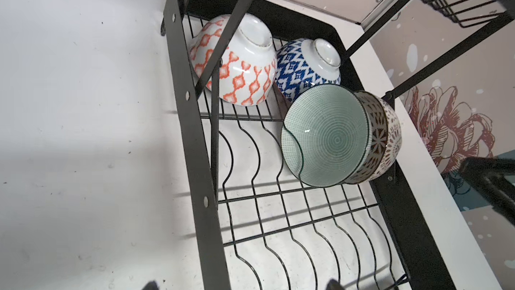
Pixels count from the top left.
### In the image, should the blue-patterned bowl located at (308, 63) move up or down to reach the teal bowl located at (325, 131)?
Down

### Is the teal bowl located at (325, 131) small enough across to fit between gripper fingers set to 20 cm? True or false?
True

